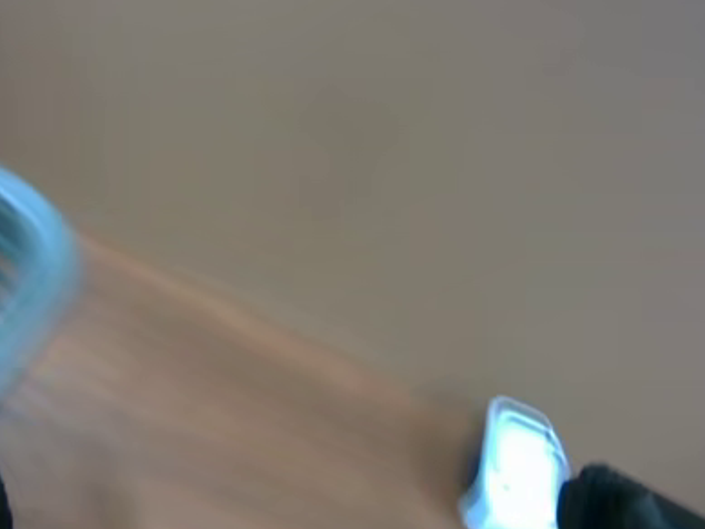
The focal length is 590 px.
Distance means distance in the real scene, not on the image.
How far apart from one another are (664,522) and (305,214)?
0.567 metres

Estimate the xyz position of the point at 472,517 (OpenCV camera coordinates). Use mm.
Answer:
(129, 275, 642)

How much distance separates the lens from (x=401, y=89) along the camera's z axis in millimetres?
533

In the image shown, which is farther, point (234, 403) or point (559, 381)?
point (559, 381)

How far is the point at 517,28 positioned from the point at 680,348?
39.1cm

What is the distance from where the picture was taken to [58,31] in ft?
1.798

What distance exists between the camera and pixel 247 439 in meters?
0.598

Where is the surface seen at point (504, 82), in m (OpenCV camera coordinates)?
(0.126, -0.152, 0.515)

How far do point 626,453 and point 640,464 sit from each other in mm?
28

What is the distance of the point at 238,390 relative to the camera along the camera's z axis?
0.637m

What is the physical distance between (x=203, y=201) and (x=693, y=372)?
0.567m

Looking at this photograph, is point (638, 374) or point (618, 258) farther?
point (638, 374)

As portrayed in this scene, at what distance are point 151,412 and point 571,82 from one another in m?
0.487

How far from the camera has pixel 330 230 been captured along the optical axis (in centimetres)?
63.8

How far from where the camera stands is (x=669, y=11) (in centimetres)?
46.5

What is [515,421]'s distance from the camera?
2.200ft

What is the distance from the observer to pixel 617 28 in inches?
18.79

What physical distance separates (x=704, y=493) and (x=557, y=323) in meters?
0.352

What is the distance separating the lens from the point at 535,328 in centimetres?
67.2

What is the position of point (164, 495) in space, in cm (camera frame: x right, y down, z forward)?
(-17.3, 21.2, 51.6)

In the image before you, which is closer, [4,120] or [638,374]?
[4,120]

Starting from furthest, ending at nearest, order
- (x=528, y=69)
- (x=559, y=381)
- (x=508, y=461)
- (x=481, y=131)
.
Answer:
1. (x=559, y=381)
2. (x=508, y=461)
3. (x=481, y=131)
4. (x=528, y=69)

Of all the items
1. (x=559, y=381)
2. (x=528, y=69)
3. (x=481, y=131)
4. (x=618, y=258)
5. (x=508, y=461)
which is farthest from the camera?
(x=559, y=381)
